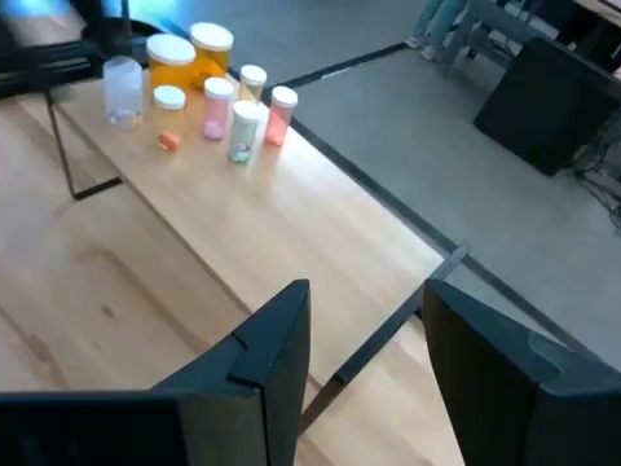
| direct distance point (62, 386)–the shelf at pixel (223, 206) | 0.7 ft |
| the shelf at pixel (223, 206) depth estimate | 1.3 ft |
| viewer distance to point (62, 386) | 1.3 ft |
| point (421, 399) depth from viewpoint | 1.6 ft |
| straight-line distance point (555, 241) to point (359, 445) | 6.7 ft |
